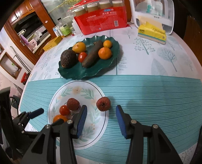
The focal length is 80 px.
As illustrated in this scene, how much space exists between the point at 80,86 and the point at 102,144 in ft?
0.55

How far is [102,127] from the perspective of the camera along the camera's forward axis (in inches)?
6.11

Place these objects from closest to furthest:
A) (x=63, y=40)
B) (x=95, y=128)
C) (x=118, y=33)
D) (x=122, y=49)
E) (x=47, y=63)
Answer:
(x=95, y=128) → (x=122, y=49) → (x=118, y=33) → (x=47, y=63) → (x=63, y=40)

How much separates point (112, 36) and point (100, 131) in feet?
1.26

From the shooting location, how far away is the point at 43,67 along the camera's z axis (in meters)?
0.37

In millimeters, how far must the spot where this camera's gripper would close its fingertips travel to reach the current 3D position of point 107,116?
48

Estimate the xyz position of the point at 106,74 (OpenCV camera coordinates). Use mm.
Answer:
(14, -36, 217)

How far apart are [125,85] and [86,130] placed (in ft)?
0.47

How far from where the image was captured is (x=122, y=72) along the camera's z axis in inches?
8.11

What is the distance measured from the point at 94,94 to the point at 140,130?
0.15m

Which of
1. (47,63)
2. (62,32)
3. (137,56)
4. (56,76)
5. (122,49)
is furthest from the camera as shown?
(62,32)

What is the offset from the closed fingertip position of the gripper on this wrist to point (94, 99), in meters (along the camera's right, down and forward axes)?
(-0.018, -0.005, 0.062)

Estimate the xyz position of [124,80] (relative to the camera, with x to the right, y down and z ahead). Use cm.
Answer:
(6.1, -1.6, 19.3)

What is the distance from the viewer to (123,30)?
0.33 m

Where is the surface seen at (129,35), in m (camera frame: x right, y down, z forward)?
(0.132, -0.240, 0.290)

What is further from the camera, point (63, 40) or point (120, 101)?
point (63, 40)

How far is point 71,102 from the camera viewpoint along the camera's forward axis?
17.1 centimetres

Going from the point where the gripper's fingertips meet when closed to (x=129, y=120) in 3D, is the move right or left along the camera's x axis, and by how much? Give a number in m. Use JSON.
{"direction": "right", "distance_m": 0.032}

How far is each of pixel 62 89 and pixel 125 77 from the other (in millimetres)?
199

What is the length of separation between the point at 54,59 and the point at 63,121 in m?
0.37

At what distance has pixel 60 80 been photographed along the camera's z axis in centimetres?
26.2

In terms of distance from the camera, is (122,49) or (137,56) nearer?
(137,56)

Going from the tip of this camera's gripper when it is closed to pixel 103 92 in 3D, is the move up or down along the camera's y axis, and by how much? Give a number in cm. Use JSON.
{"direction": "up", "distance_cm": 2.3}

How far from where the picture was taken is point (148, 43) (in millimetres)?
240

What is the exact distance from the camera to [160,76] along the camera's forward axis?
0.17m

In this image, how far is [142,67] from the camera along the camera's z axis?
19.7 centimetres
